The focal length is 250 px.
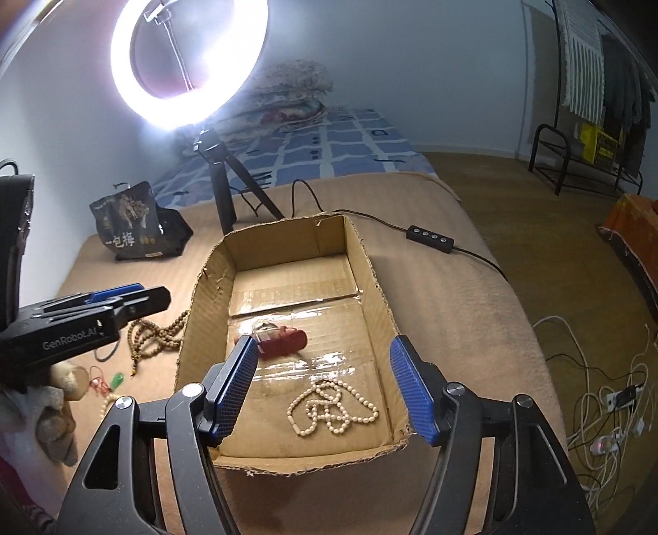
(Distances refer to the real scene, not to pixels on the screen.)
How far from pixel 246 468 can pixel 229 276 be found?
23.9cm

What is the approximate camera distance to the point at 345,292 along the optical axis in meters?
0.282

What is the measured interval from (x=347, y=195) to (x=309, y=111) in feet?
2.291

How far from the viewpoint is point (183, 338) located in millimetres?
195

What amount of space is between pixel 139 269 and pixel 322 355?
39.7 centimetres

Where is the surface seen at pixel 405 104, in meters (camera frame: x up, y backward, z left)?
(1.022, -1.223, -0.493)

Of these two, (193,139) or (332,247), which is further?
(193,139)

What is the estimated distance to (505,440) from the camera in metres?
0.055

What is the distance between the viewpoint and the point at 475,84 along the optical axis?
103.6 cm

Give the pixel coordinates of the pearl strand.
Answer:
(329, 407)

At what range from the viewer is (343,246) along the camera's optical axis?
12.73 inches

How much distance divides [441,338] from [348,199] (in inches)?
11.65

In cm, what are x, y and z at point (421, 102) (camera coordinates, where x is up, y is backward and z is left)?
(104.2, -120.3, -59.3)

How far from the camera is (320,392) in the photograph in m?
0.202

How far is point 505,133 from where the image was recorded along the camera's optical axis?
123.3cm

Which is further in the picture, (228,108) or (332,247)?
(228,108)

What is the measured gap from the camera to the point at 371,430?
17.4 centimetres

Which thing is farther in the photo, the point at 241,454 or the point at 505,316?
the point at 505,316
